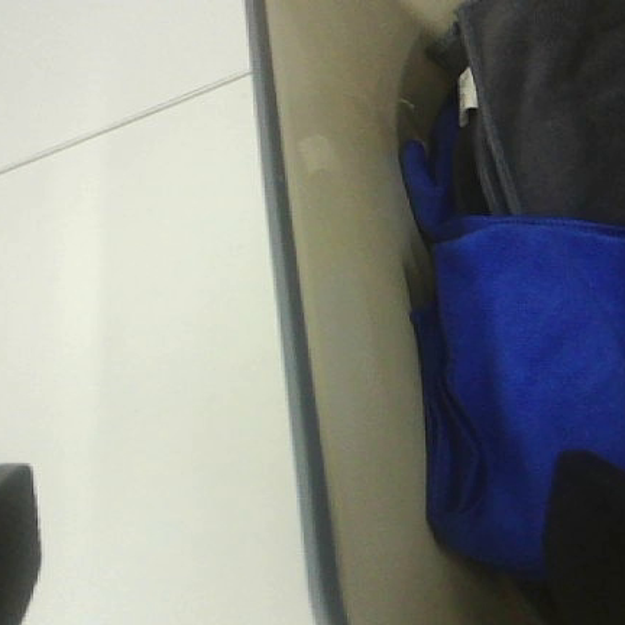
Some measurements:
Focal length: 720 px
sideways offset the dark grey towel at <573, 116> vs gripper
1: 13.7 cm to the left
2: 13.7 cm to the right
2
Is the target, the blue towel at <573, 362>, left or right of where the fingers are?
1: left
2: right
2
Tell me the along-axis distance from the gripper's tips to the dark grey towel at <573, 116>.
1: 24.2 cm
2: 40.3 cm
1
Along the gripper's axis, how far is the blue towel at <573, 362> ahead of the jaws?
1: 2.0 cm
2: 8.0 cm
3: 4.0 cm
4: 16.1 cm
4
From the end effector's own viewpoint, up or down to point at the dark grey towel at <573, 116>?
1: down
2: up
2
